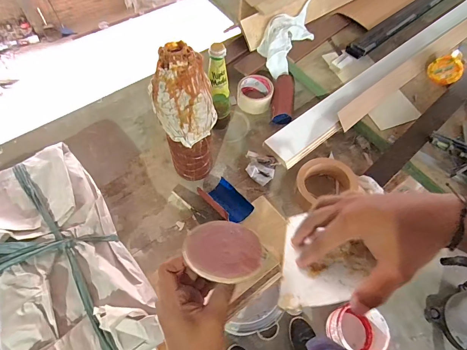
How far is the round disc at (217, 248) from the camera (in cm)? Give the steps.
Edges: (182, 253), (263, 253)
True size ≈ 8.7 cm
Size in pixels = 263 − 182 = 81 px
Focal length ≈ 300 px
Distance from the camera = focal length × true size ÷ size in pixels = 300 × 8.7 ÷ 81 = 32.2 cm
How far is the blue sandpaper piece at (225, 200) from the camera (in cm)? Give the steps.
Edges: (199, 187), (235, 222)
True size ≈ 10.2 cm
Size in pixels = √((235 − 199)² + (222 − 187)²) = 50 px
Distance from the camera = focal length × true size ÷ size in pixels = 300 × 10.2 ÷ 50 = 61.2 cm
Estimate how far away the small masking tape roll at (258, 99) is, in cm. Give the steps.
Edges: (255, 74), (255, 114)
True size ≈ 10.2 cm
Size in pixels = 114 − 74 = 40 px
Distance from the camera = focal length × true size ÷ size in pixels = 300 × 10.2 ÷ 40 = 76.5 cm
